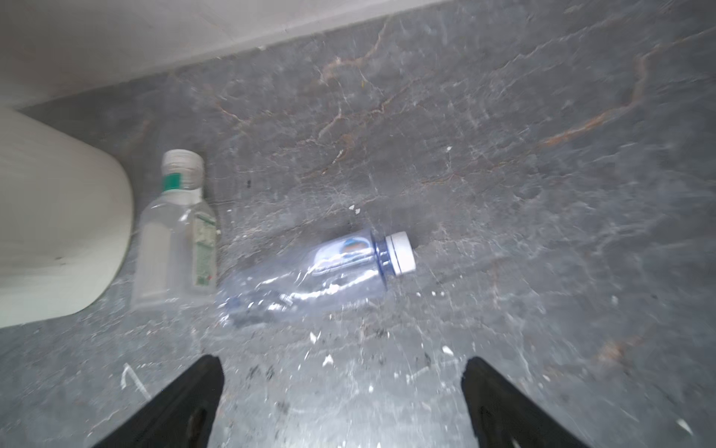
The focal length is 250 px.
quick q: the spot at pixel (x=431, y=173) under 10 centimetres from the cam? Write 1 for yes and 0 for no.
0
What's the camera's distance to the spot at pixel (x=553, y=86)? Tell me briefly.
Looks like 23.4 centimetres.
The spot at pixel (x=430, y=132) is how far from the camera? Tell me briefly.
Its depth is about 25.5 centimetres.
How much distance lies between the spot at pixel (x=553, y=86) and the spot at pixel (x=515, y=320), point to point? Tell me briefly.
Straight line: 20.6 centimetres.
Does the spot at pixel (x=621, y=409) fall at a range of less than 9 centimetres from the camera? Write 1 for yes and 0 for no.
0
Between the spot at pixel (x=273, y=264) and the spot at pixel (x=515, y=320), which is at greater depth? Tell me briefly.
I think the spot at pixel (x=273, y=264).
